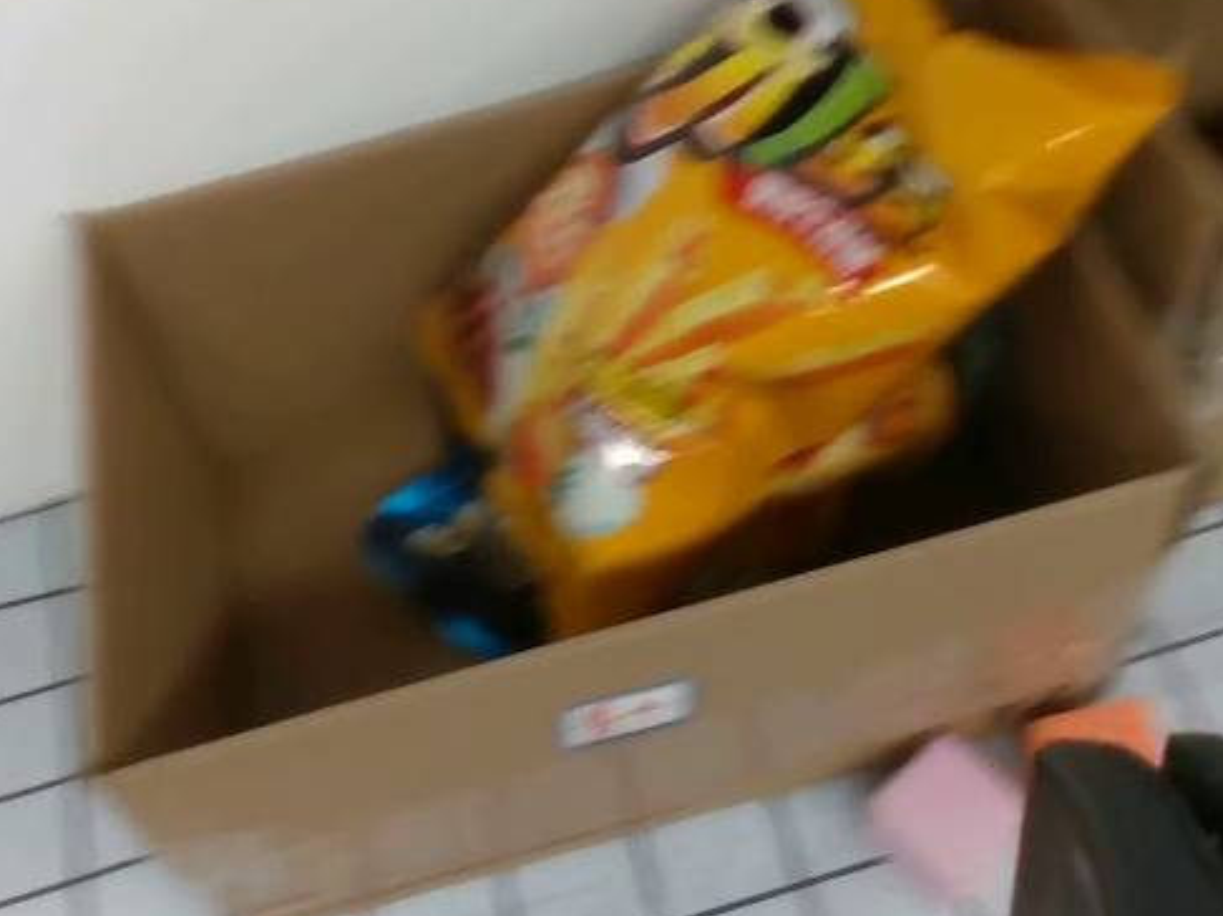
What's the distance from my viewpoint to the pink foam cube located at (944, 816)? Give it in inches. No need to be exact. I'd estimate 19 in.
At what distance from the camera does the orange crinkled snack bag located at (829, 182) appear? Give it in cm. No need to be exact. The camera is 45 cm from the orange crinkled snack bag located at (829, 182).
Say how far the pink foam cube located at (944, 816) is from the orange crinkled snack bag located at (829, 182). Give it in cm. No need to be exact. ~20 cm
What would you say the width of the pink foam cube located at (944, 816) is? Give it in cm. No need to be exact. Somewhere near 4 cm.
